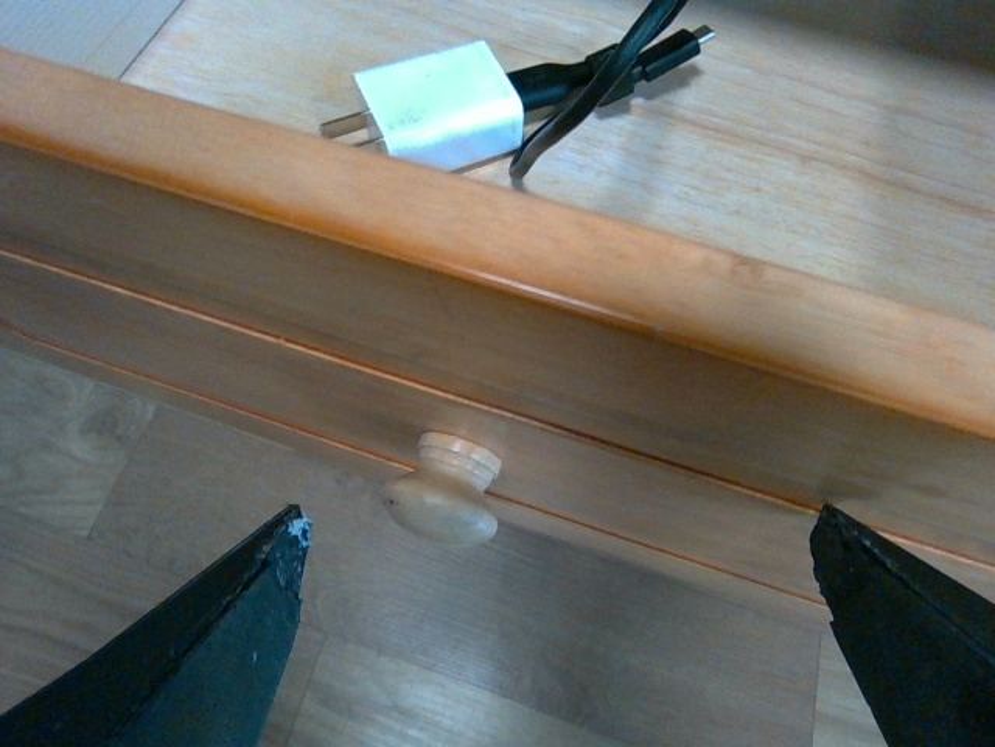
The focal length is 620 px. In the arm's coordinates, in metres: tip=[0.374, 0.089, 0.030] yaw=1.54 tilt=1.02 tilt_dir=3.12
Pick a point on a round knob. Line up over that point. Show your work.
Round knob: pixel (445, 494)
Where the gripper would land: (504, 669)
Error right in the image ≈ -0.017 m
Error up in the image ≈ 0.006 m
Image right, in the arm's axes = (cos(yaw), sin(yaw)) = (cos(1.54), sin(1.54)) = (0.031, 1.000)
Image up, in the arm's axes = (-sin(yaw), cos(yaw)) = (-1.000, 0.031)
Move = error right × image right + error up × image up = -0.017 × (0.031, 1.000) + 0.006 × (-1.000, 0.031) = (-0.007, -0.017) m
New position = tip + move = (0.374, 0.089) + (-0.007, -0.017) = (0.367, 0.072) m
Length of the move = √((-0.007)² + (-0.017)²) = 0.018 m
Lined up before moving (within 0.02 m)? 0.018 < 0.02, so yes
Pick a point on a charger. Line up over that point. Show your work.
Charger: pixel (442, 101)
Where the gripper would land: (504, 669)
Error right in the image ≈ -0.024 m
Error up in the image ≈ 0.112 m
Image right, in the arm's axes = (cos(yaw), sin(yaw)) = (cos(1.54), sin(1.54)) = (0.031, 1.000)
Image up, in the arm's axes = (-sin(yaw), cos(yaw)) = (-1.000, 0.031)
Move = error right × image right + error up × image up = -0.024 × (0.031, 1.000) + 0.112 × (-1.000, 0.031) = (-0.113, -0.021) m
New position = tip + move = (0.374, 0.089) + (-0.113, -0.021) = (0.261, 0.068) m
Length of the move = √((-0.113)² + (-0.021)²) = 0.115 m
Lined up before moving (within 0.02 m)? 0.115 ≥ 0.02, so no
